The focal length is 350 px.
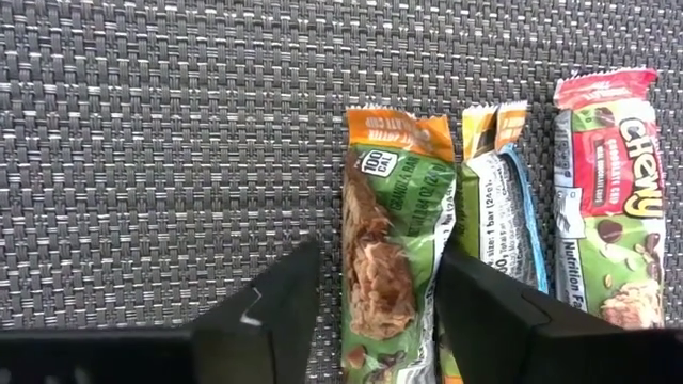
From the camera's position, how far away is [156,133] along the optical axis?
3.94 inches

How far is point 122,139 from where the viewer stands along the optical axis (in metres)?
0.098

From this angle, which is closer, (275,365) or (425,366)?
(275,365)

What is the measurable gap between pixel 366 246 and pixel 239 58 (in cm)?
6.6

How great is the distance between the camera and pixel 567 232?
0.119 meters

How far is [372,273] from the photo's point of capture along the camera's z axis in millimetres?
88

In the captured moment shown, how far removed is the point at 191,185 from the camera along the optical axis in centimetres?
10.4

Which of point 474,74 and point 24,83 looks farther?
point 474,74

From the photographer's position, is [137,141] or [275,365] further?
[137,141]

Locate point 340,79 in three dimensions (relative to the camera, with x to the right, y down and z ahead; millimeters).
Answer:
(-1, -36, 108)

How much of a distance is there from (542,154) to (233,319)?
117 millimetres

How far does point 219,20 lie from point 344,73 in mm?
39

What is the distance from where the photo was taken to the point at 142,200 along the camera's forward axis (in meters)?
0.102

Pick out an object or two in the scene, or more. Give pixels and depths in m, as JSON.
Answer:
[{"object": "dark woven mat", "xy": [161, 160], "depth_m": 0.101}]

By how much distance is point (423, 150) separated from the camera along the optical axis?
3.48 inches

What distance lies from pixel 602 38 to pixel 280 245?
13.5 cm

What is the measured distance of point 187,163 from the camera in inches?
4.04

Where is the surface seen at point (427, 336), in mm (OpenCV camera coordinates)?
(23, 39, 94)
